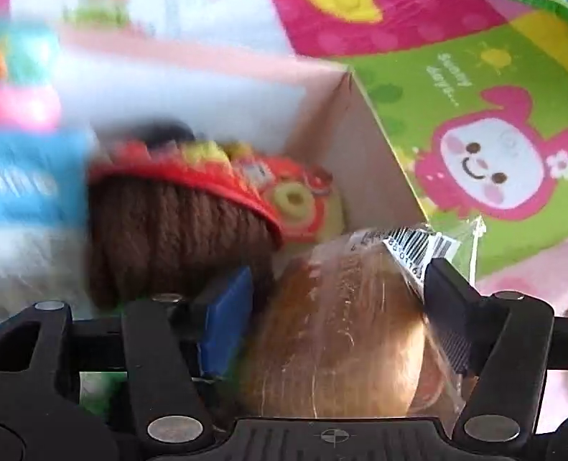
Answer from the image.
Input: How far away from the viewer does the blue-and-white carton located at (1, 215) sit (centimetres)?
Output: 15.9
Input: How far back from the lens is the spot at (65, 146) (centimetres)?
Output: 18.9
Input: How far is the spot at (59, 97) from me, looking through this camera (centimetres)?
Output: 22.2
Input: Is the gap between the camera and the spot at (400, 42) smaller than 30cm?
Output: No.
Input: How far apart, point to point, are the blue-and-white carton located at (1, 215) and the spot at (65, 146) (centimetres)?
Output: 4.2
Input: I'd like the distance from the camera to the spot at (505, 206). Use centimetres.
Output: 31.5
